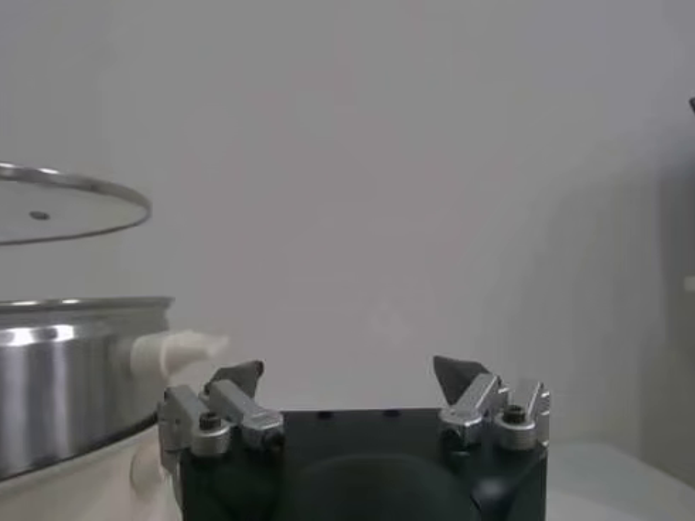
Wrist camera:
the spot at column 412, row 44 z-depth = 65.9 cm
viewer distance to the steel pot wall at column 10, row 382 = 19.1 cm
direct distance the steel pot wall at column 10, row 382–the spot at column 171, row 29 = 59.3 cm
